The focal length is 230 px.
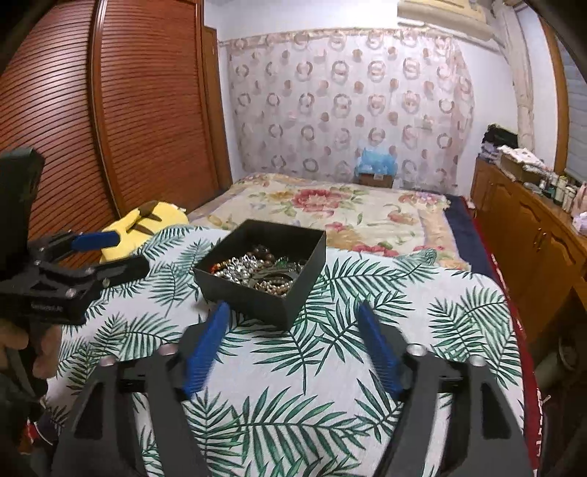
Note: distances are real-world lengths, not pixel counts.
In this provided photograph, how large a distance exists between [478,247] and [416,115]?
1370mm

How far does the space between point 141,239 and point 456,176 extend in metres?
2.304

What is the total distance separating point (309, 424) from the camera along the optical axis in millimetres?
152

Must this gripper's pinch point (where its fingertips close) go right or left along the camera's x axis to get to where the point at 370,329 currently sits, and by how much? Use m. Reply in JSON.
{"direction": "right", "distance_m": 0.035}

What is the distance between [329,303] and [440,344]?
0.145 metres

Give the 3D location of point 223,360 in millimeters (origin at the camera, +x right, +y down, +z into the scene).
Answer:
(-74, 120, 212)

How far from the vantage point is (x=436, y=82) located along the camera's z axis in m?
1.223

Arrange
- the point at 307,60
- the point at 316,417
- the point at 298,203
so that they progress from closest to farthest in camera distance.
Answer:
the point at 316,417
the point at 298,203
the point at 307,60

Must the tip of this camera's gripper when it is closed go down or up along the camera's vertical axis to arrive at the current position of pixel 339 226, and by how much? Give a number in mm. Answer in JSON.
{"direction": "up", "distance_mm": 129}

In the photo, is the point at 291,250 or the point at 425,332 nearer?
the point at 425,332

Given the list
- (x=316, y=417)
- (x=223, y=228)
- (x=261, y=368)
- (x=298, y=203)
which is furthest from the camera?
(x=298, y=203)

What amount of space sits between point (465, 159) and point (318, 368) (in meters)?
2.224

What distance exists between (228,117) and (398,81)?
1681 millimetres

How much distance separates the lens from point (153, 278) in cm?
32.8

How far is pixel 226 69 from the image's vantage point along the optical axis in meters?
1.703

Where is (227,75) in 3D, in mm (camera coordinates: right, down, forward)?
(-666, -1764, 1743)

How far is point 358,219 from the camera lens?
1019 millimetres

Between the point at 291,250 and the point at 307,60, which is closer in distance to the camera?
the point at 291,250

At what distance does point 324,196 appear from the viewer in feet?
4.096

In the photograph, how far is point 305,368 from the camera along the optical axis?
0.660 feet

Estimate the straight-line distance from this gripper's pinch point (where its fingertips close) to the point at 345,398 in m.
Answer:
0.119

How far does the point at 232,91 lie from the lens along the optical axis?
1839 mm

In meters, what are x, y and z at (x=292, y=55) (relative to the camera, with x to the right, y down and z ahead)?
(0.001, -1.745, 1.498)

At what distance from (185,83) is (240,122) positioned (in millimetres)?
1192

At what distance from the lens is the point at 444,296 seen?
0.251 m

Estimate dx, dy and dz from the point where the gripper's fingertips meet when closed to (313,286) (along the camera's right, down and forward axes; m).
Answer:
(0.026, 0.014, 0.162)
